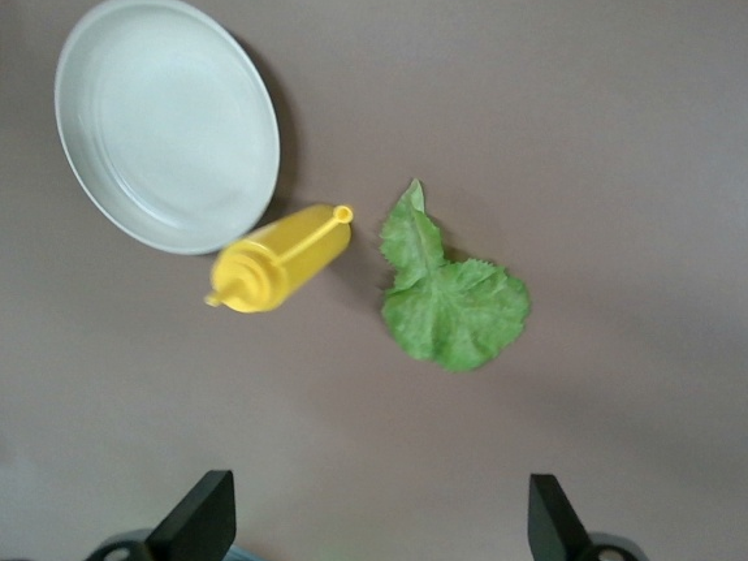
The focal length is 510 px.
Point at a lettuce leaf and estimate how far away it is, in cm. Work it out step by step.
Pixel: (452, 313)
Edges: (381, 236), (499, 350)
Apparent size = sqrt((499 - 381)^2 + (350 - 236)^2) = 164 px
Physical size ≈ 14.1 cm
Distance from the camera = focal length * physical size / apparent size = 510 * 14.1 / 164 = 43.8 cm
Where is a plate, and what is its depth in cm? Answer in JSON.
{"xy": [165, 112], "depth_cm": 42.1}
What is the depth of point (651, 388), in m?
0.439
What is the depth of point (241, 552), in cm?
60.9
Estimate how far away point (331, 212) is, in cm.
41.4
